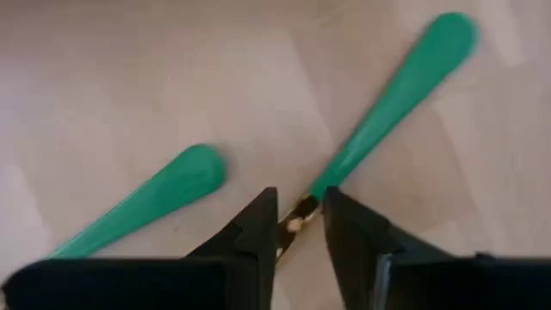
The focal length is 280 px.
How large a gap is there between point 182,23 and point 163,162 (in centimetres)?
6.7

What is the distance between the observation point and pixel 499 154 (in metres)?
0.128

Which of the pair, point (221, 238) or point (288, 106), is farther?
point (288, 106)

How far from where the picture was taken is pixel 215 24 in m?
0.132

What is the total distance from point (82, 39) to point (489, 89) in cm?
19.4

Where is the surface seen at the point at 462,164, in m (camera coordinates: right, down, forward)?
(0.087, 0.004, 0.128)

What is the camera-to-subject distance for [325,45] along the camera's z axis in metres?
0.131

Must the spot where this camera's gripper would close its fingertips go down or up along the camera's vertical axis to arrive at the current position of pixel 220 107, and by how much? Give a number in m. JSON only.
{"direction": "up", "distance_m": 0.041}

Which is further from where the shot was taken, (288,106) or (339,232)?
(288,106)

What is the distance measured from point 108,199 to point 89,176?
1.5cm

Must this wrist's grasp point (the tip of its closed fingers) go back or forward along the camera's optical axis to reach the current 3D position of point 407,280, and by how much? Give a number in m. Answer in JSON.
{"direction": "back", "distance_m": 0.057}

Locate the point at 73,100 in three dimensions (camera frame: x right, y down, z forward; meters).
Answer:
(-0.097, -0.026, 0.134)

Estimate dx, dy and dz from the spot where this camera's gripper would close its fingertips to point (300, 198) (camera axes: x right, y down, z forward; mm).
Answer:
(1, 2, 21)

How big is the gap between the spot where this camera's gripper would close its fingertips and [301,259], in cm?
3.7

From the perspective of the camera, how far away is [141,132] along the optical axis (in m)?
0.133

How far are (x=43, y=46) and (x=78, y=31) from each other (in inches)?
0.74

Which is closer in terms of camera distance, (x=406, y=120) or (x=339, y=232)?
(x=339, y=232)

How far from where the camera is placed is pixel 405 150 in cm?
12.9

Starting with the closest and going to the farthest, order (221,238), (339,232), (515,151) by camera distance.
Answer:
(221,238), (339,232), (515,151)

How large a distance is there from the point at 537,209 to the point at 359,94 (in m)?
0.097

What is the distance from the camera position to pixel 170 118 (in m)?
0.133

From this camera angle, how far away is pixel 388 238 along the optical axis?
6.5cm

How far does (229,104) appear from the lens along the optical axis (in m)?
0.132

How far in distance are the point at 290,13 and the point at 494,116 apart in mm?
106

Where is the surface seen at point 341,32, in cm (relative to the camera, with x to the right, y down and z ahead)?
(3.1, -5.7, 13.0)

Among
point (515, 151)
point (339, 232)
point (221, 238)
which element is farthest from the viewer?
point (515, 151)

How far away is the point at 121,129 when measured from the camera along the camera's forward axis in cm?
13.3
